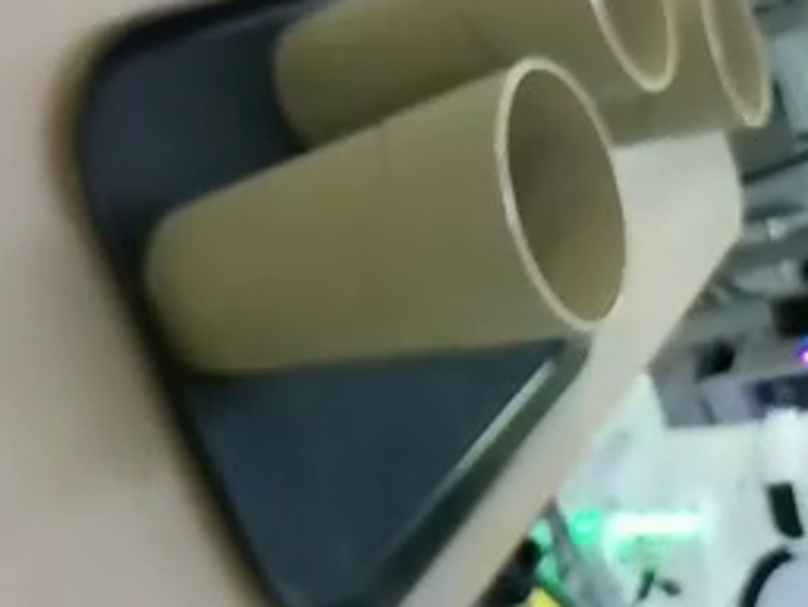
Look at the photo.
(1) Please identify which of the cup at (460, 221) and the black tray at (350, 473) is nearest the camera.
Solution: The cup.
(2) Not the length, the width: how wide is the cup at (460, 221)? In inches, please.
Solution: About 3 inches.
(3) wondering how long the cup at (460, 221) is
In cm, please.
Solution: About 17 centimetres.
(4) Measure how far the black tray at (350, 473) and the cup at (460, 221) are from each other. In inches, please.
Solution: About 8 inches.
